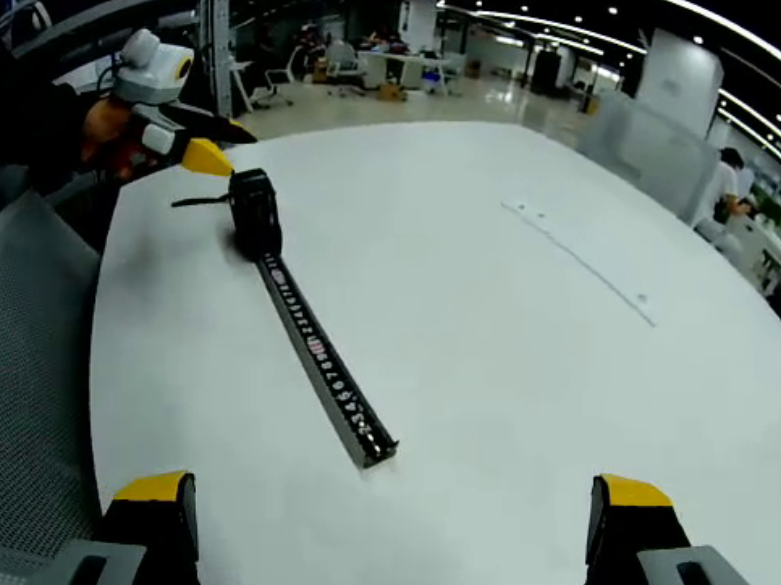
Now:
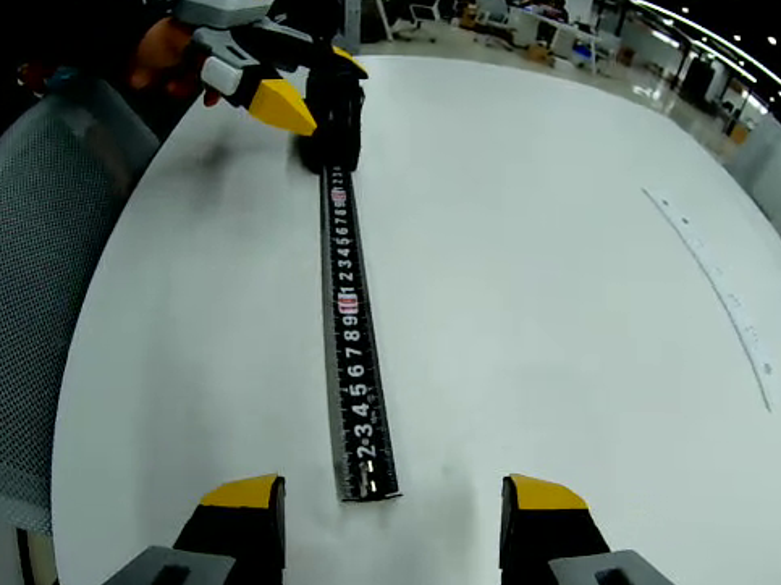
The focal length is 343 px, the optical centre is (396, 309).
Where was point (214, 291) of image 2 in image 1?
[208, 365]
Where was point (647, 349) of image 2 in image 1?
[530, 316]
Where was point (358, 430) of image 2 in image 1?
[354, 419]
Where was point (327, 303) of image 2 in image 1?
[301, 350]
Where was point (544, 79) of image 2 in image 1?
[401, 128]
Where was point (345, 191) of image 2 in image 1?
[281, 271]
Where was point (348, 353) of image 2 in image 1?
[329, 376]
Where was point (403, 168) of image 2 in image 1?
[313, 241]
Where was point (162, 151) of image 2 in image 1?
[104, 262]
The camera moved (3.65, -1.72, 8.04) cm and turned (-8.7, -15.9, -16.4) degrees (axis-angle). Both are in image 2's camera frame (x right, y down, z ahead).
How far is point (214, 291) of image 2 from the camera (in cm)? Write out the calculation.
Same point in image 1: (208, 365)
Lens distortion: too large to triangulate
Estimated depth ≈ 19.6 cm
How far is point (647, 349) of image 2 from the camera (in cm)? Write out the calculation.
Same point in image 1: (530, 316)
Lens distortion: too large to triangulate
Estimated depth ≈ 20.0 cm
